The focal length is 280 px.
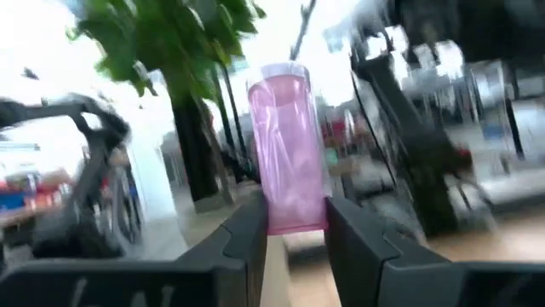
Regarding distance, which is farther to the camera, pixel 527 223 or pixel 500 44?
pixel 527 223

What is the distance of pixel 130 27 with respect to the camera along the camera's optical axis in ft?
0.843

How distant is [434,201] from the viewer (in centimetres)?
43.6

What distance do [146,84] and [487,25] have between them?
0.308m

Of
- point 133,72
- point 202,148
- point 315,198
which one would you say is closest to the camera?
point 315,198

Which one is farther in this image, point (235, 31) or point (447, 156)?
point (447, 156)

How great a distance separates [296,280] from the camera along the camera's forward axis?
425 mm

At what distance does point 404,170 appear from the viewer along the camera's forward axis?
44.6 cm

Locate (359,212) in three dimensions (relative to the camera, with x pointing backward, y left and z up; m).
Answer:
(-0.083, -0.027, -0.018)

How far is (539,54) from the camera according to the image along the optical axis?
0.626ft

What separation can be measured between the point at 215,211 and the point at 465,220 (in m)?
0.412

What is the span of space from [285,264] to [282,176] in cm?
26.6

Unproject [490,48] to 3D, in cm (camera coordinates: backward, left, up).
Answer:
(-20.6, -16.5, 8.0)

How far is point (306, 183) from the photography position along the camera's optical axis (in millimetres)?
105

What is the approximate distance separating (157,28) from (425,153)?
0.410 m

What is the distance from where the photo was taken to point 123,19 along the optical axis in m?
0.253

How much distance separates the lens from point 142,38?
263 millimetres
